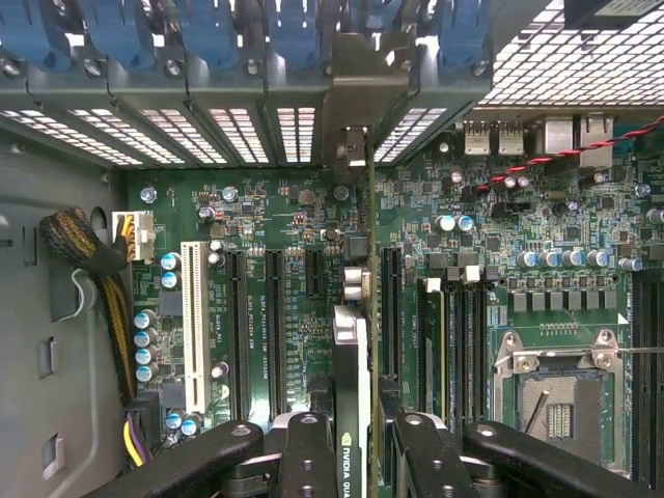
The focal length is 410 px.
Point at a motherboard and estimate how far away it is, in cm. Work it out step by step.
Position in the image: (505, 300)
Opposite edges: (133, 300), (633, 311)
Size in pixels = √((633 − 133)² + (311 − 300)²) = 500 px
Actual size ≈ 27.7 cm
Depth = focal length × actual size ÷ size in pixels = 410 × 27.7 ÷ 500 = 22.7 cm
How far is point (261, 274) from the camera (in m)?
0.217
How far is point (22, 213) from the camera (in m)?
0.141
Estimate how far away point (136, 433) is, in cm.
18.6
